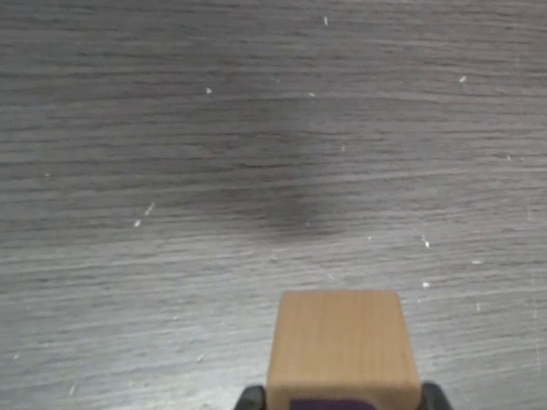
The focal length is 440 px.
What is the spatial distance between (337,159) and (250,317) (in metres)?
0.06

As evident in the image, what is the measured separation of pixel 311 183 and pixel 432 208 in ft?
0.15

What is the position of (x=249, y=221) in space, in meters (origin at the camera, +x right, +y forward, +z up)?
(-0.007, 0.149, -0.005)

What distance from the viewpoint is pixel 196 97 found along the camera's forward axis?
0.466ft

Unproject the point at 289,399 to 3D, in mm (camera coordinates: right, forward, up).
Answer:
(4, 85, -33)

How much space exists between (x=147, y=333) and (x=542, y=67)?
16.4 cm

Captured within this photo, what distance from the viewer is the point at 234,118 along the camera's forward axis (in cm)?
14.4

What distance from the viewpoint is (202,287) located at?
151 mm

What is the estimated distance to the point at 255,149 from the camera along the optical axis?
0.15 m

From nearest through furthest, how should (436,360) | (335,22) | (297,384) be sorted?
(297,384)
(335,22)
(436,360)

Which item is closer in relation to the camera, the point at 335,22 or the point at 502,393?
the point at 335,22

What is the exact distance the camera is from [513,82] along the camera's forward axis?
15.0 cm

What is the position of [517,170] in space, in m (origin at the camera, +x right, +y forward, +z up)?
(0.092, 0.155, 0.012)

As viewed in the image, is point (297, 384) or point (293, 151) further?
point (293, 151)

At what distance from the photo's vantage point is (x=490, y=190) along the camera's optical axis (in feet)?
0.51

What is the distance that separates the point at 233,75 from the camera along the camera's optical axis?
14.2 cm

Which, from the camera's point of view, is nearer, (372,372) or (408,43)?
(372,372)

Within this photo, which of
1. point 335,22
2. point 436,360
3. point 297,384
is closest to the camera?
point 297,384

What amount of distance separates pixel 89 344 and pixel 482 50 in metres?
0.16

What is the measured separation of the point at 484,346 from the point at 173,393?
4.47 inches

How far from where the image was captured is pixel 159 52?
0.14 m

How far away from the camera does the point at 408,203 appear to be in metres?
0.15
